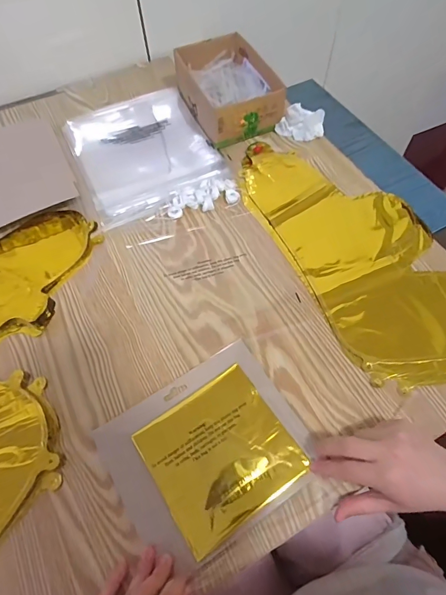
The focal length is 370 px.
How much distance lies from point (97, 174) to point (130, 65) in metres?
0.32

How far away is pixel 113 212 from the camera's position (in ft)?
1.81

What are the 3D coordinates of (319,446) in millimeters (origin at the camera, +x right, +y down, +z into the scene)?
(97, 149, 373)

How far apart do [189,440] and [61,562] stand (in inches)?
6.15

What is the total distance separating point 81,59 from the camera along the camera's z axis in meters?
0.70

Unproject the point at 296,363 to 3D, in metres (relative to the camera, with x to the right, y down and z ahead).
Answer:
(0.086, 0.077, 0.434)

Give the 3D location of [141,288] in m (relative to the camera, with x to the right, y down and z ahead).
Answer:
(-0.107, -0.012, 0.489)

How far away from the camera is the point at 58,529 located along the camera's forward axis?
1.173 feet

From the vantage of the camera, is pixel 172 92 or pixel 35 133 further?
pixel 172 92

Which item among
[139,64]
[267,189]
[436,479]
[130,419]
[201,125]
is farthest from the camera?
[139,64]

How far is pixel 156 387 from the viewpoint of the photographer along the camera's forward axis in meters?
0.42

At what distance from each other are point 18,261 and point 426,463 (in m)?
0.53

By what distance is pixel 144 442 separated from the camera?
0.39m

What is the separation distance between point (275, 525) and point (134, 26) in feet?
2.74

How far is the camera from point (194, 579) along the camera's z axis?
32.7 centimetres

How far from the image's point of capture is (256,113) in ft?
1.91

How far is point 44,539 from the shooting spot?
35.3 cm

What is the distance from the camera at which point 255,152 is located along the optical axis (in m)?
0.61

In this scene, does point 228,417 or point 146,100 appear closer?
point 228,417

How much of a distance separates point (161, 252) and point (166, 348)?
5.64 inches

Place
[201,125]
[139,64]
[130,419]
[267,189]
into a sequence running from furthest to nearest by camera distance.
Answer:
[139,64] > [201,125] > [267,189] > [130,419]

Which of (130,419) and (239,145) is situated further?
(239,145)

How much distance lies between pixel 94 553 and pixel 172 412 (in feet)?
0.47
